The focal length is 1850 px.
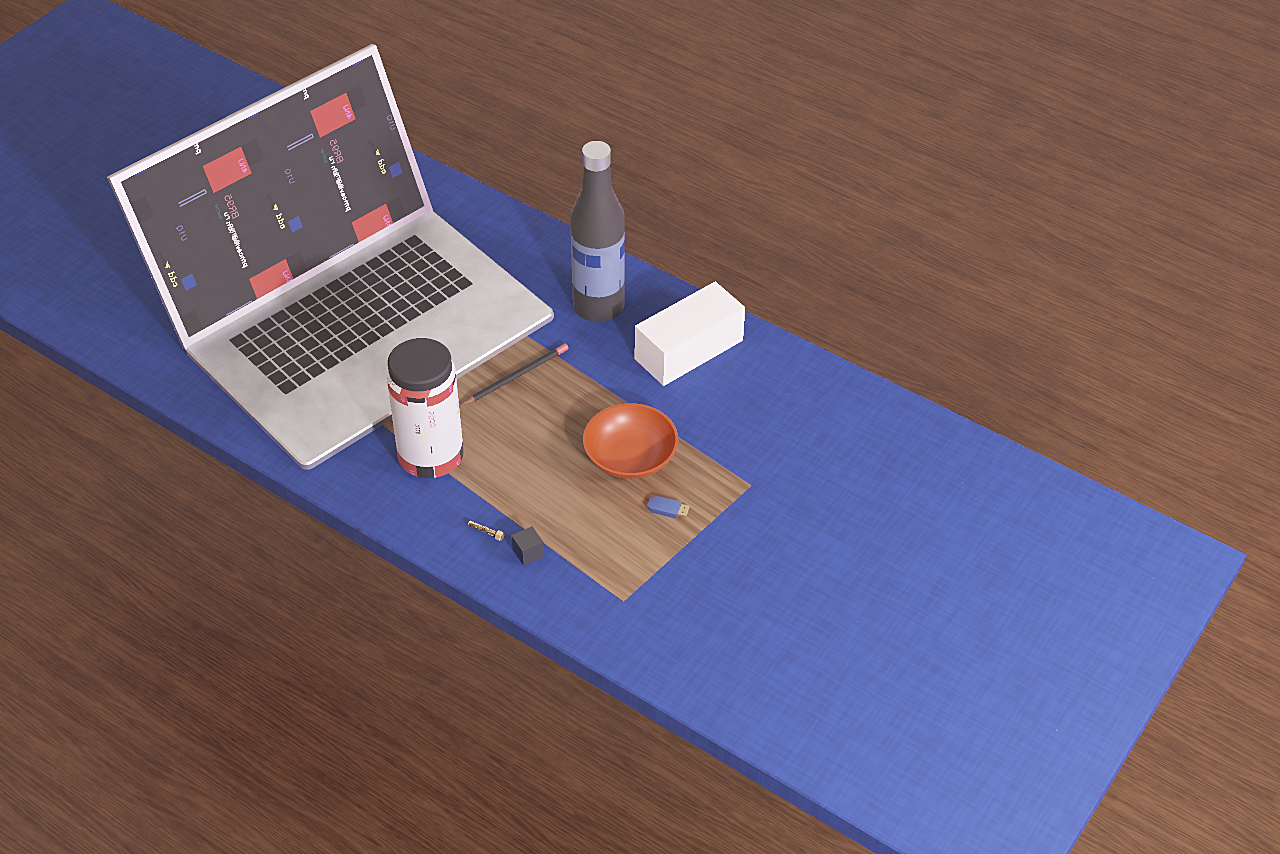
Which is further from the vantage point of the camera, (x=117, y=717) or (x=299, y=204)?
(x=117, y=717)

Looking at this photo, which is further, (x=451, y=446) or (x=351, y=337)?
(x=351, y=337)

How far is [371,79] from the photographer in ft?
7.002

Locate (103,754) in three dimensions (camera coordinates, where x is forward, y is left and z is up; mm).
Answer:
(2439, 708, -432)

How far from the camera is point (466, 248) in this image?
219.0cm

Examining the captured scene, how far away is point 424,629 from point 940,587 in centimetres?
92.9

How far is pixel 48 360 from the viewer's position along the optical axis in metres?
2.910

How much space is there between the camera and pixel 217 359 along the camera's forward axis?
206.8 centimetres

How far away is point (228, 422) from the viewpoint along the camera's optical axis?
2022mm

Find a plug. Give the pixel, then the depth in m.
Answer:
[667,507], 1.936 m

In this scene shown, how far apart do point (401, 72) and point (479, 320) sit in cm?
141.2

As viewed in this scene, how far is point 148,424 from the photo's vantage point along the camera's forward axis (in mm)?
2823

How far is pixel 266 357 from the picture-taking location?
81.52 inches

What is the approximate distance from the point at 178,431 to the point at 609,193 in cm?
54.2

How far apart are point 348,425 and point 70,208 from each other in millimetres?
522

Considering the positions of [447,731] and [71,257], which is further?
[447,731]

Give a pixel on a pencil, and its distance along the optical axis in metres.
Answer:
(516, 374), 2.062 metres

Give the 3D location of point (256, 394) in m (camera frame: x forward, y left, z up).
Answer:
(2.033, 0.422, 0.036)

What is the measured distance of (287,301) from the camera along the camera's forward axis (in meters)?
2.129
